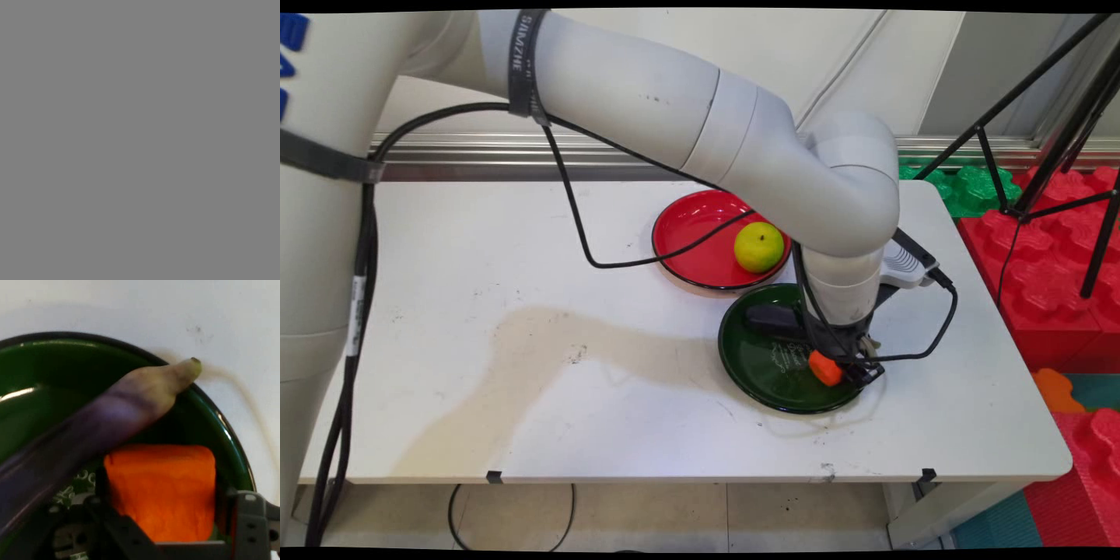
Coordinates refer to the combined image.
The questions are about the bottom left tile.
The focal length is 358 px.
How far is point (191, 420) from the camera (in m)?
0.213
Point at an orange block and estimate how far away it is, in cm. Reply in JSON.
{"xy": [162, 487], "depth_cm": 16.0}
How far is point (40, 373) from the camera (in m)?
0.223
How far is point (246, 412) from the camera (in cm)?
23.3
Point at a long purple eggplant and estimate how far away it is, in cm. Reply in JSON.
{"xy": [79, 440], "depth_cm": 18.4}
